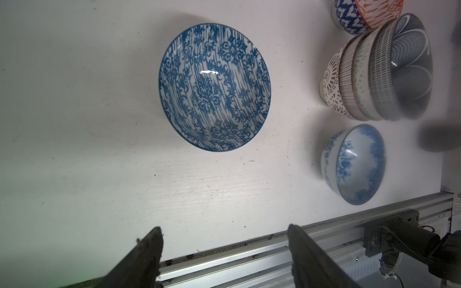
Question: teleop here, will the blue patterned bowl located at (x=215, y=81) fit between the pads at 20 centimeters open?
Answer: Yep.

